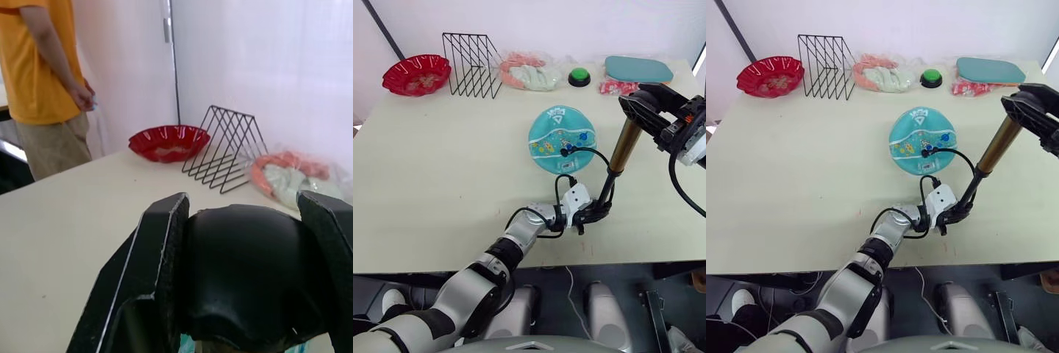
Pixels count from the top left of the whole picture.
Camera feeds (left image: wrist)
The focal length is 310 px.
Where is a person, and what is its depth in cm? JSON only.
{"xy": [42, 66], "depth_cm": 103.8}
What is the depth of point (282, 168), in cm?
68.8
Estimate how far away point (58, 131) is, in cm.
111.0
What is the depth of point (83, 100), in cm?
115.7
